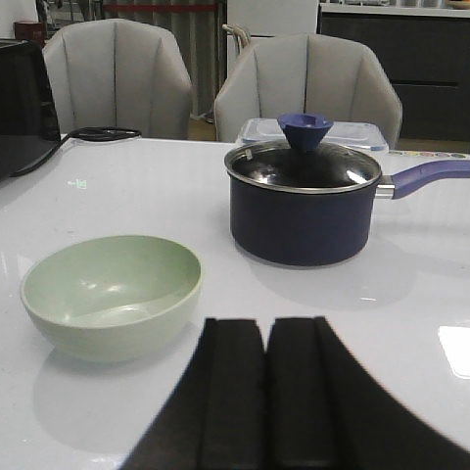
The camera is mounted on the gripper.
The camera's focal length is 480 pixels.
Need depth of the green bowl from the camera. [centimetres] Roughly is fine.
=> 46 cm.
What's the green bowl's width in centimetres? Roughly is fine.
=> 12 cm.
